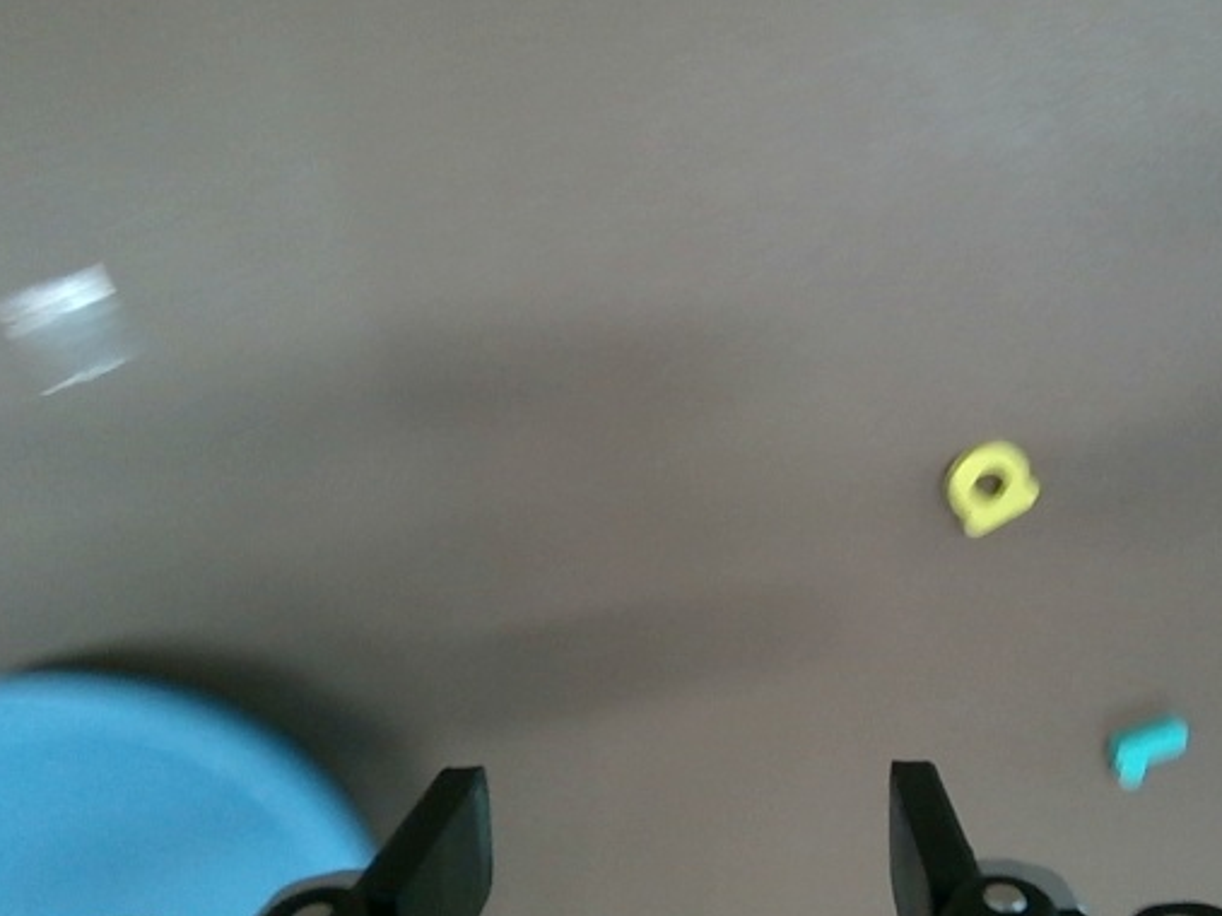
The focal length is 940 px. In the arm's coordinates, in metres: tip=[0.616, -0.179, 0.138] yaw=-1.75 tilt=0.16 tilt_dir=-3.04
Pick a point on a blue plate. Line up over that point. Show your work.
Blue plate: at (116, 803)
Where the gripper would land: (698, 535)
Offset right in the picture ≈ -0.200 m
Offset up in the picture ≈ -0.087 m
Picture right, in the arm's axes = (cos(yaw), sin(yaw)) = (cos(-1.75), sin(-1.75)) = (-0.178, -0.984)
Picture up, in the arm's axes = (-sin(yaw), cos(yaw)) = (0.984, -0.178)
Move = offset right × picture right + offset up × picture up = -0.200 × (-0.178, -0.984) + (-0.087) × (0.984, -0.178) = (-0.050, 0.212) m
Target = tip + move = (0.616, -0.179) + (-0.050, 0.212) = (0.566, 0.033) m
Length of the move = √((-0.050)² + 0.212²) = 0.218 m
Lined up before the move (within 0.02 m)? 0.218 ≥ 0.02, so no
